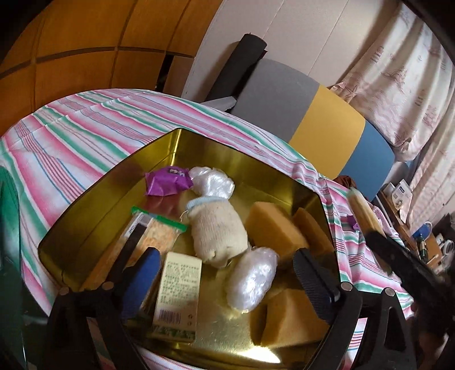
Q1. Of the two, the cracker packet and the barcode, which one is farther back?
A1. cracker packet

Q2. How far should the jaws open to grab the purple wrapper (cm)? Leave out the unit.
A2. 3.7

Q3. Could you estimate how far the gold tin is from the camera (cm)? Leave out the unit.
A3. 29.0

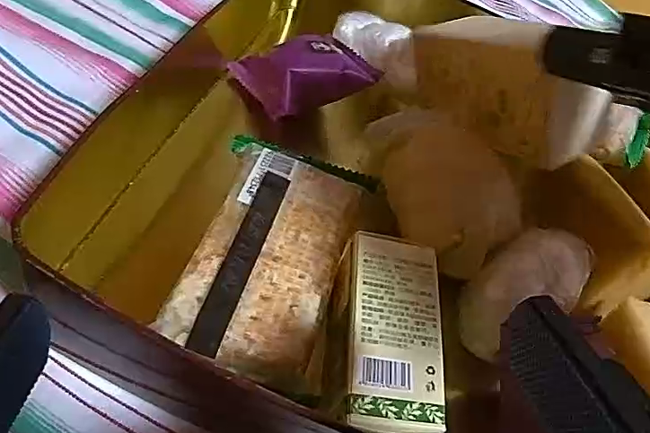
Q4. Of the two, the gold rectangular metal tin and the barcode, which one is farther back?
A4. gold rectangular metal tin

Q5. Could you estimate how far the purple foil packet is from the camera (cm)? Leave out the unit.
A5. 25.7

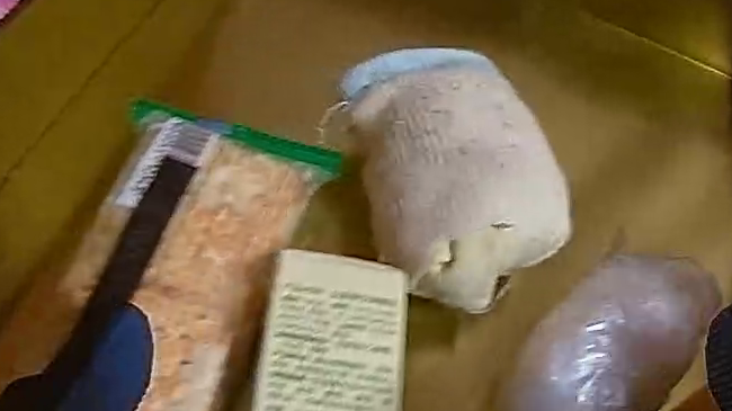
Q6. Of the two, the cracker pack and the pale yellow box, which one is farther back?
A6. cracker pack

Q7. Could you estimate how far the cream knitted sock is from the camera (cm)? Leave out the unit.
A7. 17.3

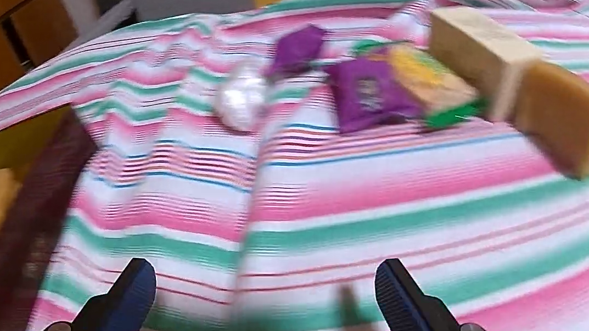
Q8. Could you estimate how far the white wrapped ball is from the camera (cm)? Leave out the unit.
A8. 24.2

